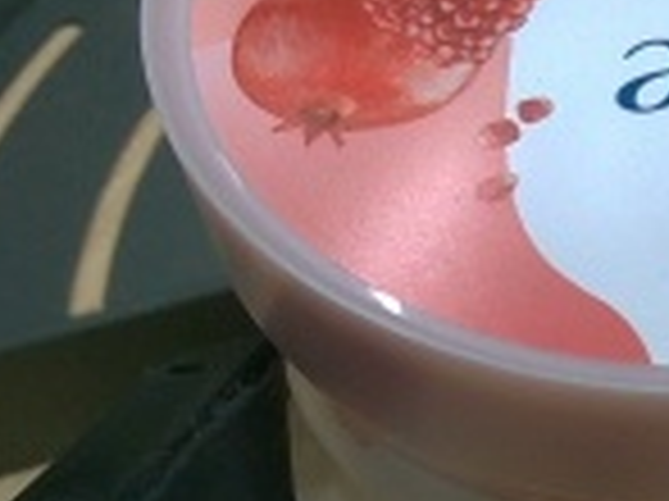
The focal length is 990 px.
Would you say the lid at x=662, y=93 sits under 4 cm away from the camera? No
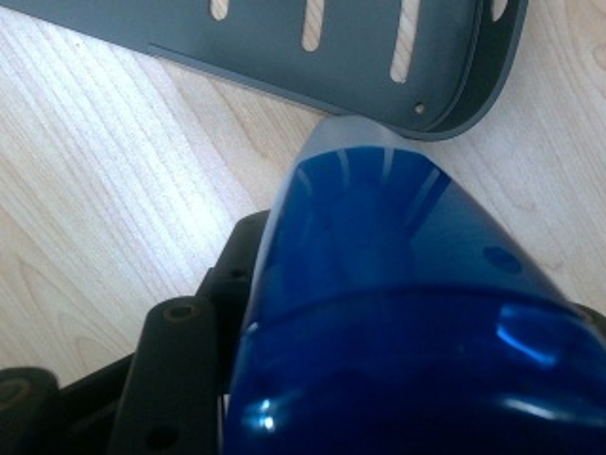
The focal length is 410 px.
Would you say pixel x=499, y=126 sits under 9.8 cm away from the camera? No
